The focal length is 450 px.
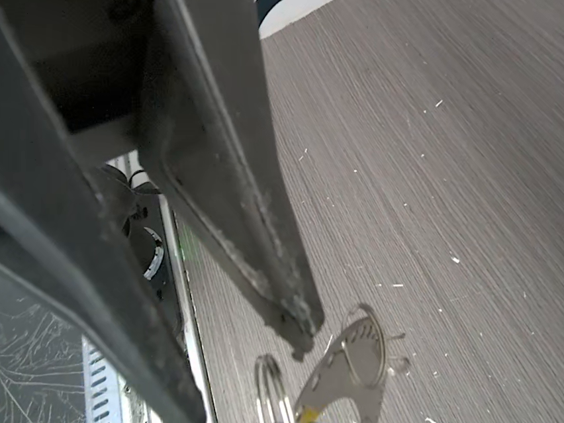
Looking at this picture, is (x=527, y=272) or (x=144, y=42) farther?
(x=527, y=272)

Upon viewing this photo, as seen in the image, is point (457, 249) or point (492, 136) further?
point (492, 136)

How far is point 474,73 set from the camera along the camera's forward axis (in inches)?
19.53

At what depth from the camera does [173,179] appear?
130mm

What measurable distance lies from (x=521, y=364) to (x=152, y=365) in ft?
1.186

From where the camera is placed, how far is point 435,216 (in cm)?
43.5

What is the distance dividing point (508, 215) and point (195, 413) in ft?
1.319

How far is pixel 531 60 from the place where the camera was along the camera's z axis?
0.478m

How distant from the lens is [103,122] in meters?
0.123

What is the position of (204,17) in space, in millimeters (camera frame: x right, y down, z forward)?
(-17, -39, 93)

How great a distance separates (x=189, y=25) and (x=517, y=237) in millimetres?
391

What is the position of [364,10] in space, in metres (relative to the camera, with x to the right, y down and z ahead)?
(0.113, -0.261, 0.600)

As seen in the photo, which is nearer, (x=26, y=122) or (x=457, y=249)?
(x=26, y=122)

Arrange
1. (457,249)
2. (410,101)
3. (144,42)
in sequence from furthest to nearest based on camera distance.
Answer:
(410,101)
(457,249)
(144,42)

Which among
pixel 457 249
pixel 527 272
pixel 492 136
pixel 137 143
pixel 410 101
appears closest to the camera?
pixel 137 143

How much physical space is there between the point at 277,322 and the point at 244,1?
69 millimetres

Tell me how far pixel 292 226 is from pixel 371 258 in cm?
35.5

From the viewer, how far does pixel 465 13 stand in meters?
0.541

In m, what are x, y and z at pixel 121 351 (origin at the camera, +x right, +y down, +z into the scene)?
(-0.028, 0.023, 0.080)

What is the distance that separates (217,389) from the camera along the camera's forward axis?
1.400 feet

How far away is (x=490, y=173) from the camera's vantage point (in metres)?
0.436

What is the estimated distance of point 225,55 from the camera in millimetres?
94

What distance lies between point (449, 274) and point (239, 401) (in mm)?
220
